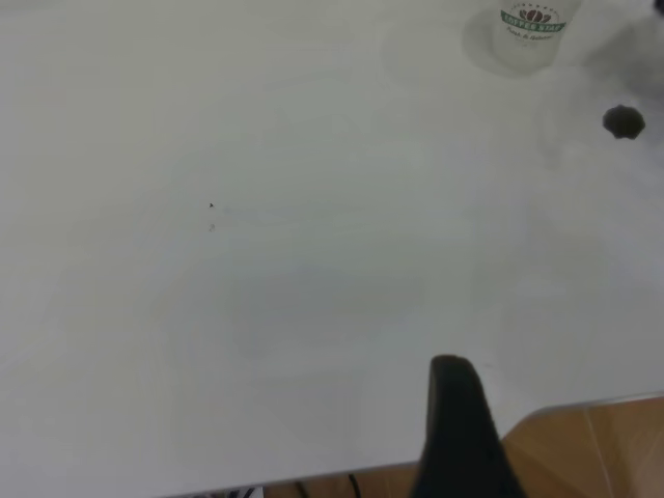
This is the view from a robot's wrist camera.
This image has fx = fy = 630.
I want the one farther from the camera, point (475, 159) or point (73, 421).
point (475, 159)
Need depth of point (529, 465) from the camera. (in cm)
123.0 cm
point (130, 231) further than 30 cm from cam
yes
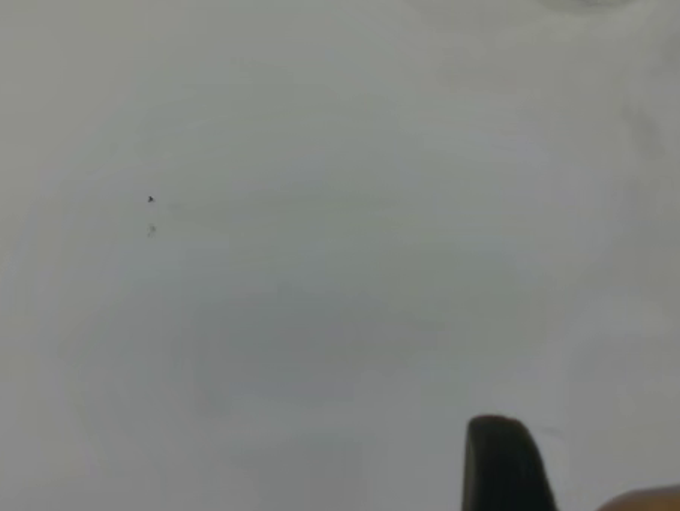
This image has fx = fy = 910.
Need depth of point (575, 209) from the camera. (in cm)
54.3 cm
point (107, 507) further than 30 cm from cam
yes
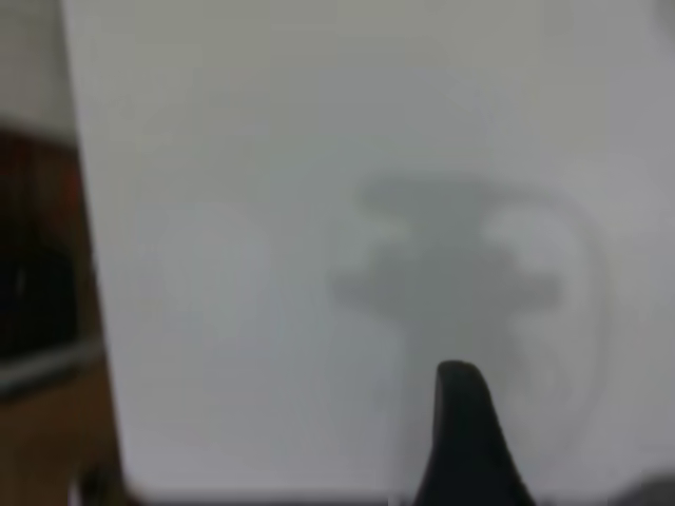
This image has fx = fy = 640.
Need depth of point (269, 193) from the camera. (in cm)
54.2 cm
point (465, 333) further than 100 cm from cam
no
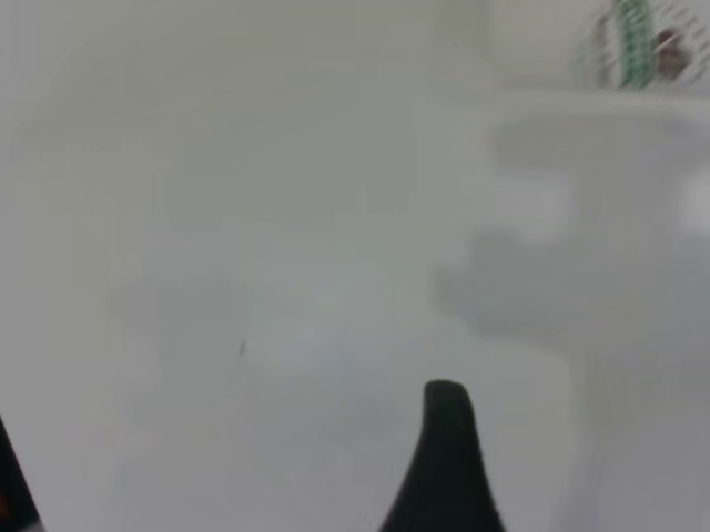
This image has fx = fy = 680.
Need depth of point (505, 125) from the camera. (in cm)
36.4 cm
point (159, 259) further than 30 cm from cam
yes
